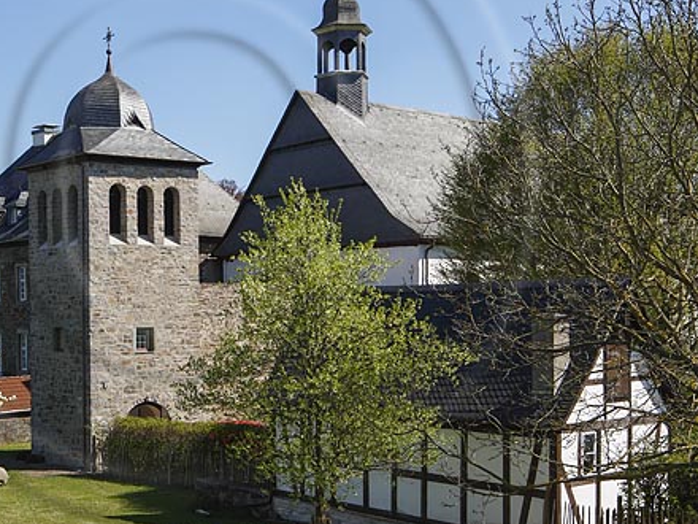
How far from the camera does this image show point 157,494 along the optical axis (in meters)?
29.3

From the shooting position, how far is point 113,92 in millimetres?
34021

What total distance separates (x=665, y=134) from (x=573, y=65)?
2.28m

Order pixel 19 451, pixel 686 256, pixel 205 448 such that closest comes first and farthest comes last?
pixel 686 256, pixel 205 448, pixel 19 451

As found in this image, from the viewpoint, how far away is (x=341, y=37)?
146ft

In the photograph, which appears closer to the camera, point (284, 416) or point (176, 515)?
point (284, 416)

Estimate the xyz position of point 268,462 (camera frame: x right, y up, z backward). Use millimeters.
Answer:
(-1498, -3652, -19618)

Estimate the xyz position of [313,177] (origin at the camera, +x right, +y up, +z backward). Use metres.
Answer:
(-1.43, 3.34, -41.62)

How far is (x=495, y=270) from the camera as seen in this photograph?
3399cm

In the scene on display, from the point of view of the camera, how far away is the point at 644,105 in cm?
1945

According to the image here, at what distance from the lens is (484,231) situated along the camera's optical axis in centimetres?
3096

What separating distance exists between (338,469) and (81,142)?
17623mm

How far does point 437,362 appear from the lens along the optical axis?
20466mm

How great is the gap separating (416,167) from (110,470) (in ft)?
59.0

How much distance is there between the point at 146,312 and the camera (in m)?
34.0

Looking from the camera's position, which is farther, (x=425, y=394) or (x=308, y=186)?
(x=308, y=186)

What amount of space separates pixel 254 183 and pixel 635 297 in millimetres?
29339

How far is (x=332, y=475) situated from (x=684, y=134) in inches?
363

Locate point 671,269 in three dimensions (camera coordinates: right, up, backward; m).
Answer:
(4.43, -0.06, -15.67)

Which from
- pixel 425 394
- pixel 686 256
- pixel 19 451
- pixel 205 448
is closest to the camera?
pixel 686 256

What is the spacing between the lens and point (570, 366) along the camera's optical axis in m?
21.5

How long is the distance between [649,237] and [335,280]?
563 cm
